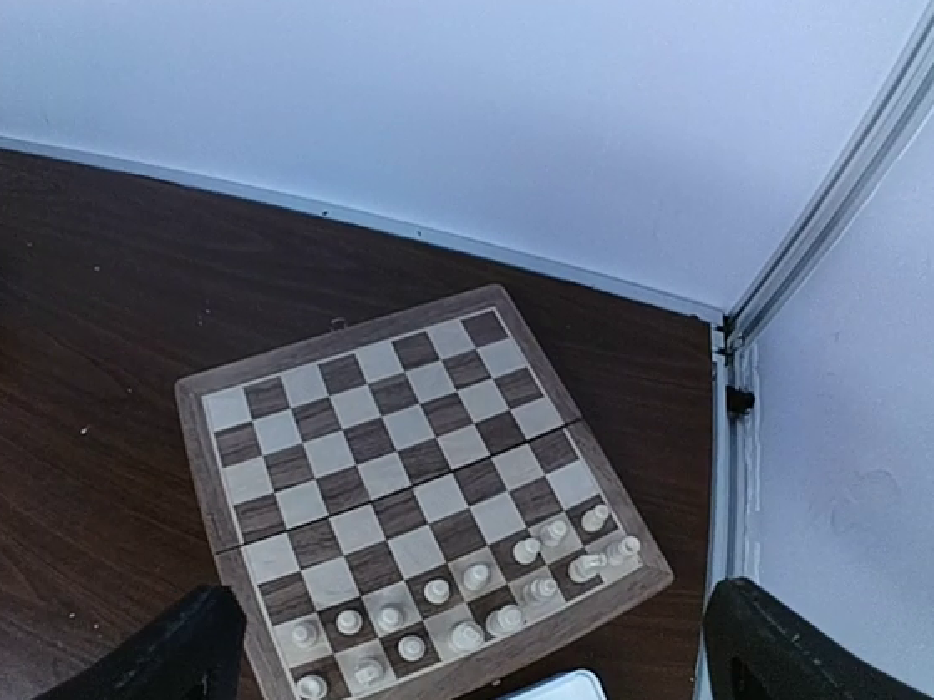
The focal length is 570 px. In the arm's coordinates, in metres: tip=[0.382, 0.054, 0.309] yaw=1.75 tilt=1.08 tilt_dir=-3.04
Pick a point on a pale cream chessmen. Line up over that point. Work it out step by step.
Pale cream chessmen: pixel (597, 517)
Where the gripper would land: (417, 677)
Offset right in the picture: about 0.124 m
Offset up in the picture: about 0.111 m
Picture right, in the arm's axes = (cos(yaw), sin(yaw)) = (cos(1.75), sin(1.75)) = (-0.178, 0.984)
Picture up, in the arm's axes = (-sin(yaw), cos(yaw)) = (-0.984, -0.178)
Move = offset right * picture right + offset up * picture up = 0.124 * (-0.178, 0.984) + 0.111 * (-0.984, -0.178) = (-0.131, 0.102) m
New position = tip + move = (0.382, 0.054) + (-0.131, 0.102) = (0.251, 0.156) m
Length of the move = sqrt((-0.131)^2 + 0.102^2) = 0.166 m
Lined up before moving (within 0.02 m)? 0.166 >= 0.02, so no
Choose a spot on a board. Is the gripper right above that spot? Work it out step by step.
Board: pixel (378, 458)
Where the gripper would land: (417, 677)
Offset right in the picture: about -0.032 m
Offset up in the picture: about 0.151 m
Picture right, in the arm's axes = (cos(yaw), sin(yaw)) = (cos(1.75), sin(1.75)) = (-0.178, 0.984)
Picture up, in the arm's axes = (-sin(yaw), cos(yaw)) = (-0.984, -0.178)
Move = offset right * picture right + offset up * picture up = -0.032 * (-0.178, 0.984) + 0.151 * (-0.984, -0.178) = (-0.143, -0.058) m
New position = tip + move = (0.382, 0.054) + (-0.143, -0.058) = (0.239, -0.004) m
Length of the move = sqrt((-0.143)^2 + (-0.058)^2) = 0.154 m
Lined up (within 0.02 m)? 0.154 >= 0.02, so no
